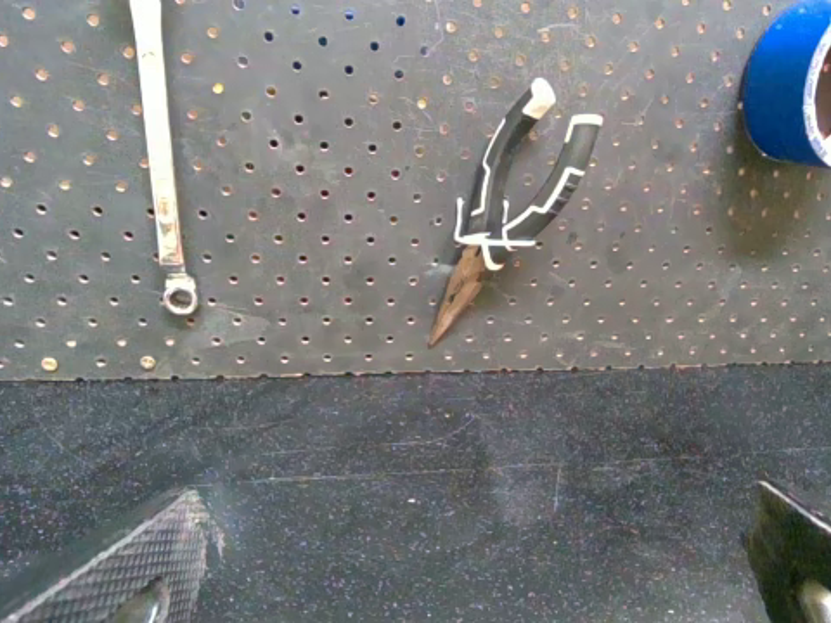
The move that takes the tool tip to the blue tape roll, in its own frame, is 16 cm right, 7 cm up and 27 cm forward.
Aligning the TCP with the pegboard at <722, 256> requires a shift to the right.
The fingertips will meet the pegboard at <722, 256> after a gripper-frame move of 16 cm right, 6 cm down and 30 cm forward.
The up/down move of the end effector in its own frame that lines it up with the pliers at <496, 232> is 3 cm down.
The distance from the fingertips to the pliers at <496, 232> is 24 cm.
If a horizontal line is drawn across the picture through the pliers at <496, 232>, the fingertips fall below it.
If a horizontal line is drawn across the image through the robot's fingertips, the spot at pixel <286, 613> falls below it.
